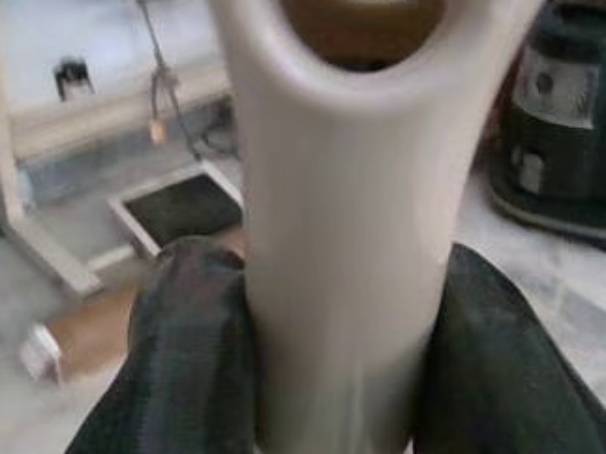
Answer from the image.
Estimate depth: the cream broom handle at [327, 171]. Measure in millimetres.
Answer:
65mm
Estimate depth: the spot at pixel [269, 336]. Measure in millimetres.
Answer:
80mm
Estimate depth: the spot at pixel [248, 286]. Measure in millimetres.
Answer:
79mm
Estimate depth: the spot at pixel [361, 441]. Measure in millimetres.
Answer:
87mm
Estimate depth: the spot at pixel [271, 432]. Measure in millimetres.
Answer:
88mm
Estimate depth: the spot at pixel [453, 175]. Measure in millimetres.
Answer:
70mm
